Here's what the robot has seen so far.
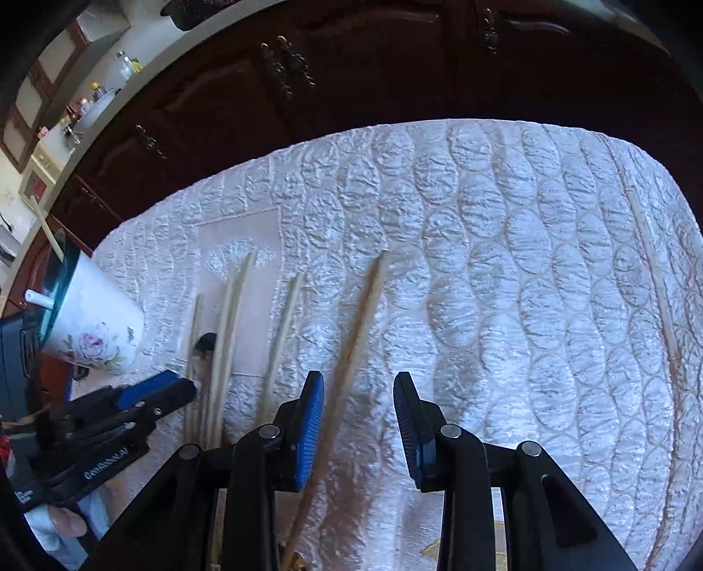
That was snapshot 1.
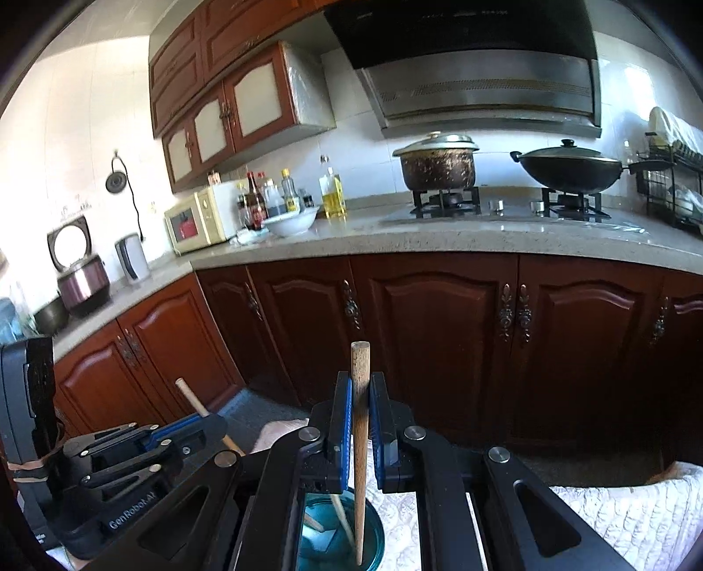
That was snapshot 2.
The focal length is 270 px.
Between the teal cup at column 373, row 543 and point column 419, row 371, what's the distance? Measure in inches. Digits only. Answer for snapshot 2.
22.4
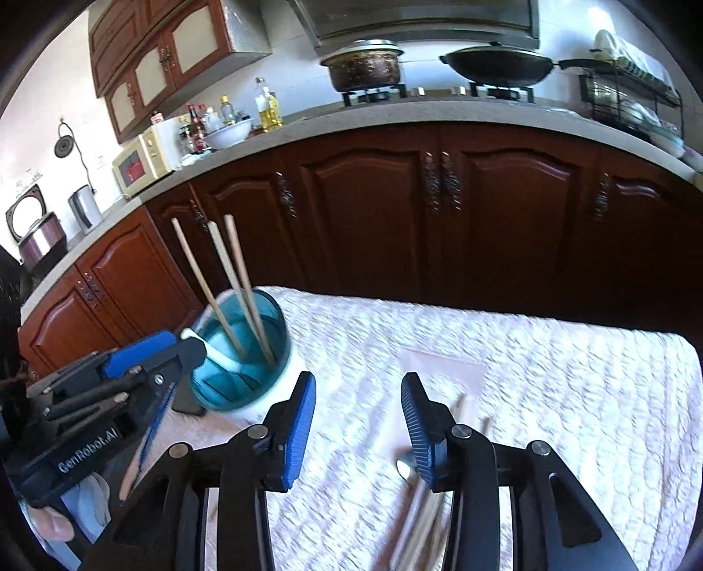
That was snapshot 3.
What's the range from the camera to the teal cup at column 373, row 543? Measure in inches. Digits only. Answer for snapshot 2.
7.6
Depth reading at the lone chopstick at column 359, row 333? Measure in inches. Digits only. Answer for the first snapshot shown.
6.3
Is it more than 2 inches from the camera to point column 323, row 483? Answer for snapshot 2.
yes
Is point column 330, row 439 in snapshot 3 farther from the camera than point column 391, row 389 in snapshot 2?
no
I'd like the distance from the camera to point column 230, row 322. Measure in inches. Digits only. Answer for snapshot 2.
41.6
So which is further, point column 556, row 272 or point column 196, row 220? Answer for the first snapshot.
point column 196, row 220
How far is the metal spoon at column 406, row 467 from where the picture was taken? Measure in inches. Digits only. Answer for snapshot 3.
9.3
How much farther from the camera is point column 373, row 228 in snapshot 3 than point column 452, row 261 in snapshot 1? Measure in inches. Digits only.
20.8
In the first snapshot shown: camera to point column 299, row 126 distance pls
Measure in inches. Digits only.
21.0
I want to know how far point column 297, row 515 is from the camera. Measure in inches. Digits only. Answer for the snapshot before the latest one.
2.0
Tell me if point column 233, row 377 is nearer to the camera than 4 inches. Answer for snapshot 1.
no
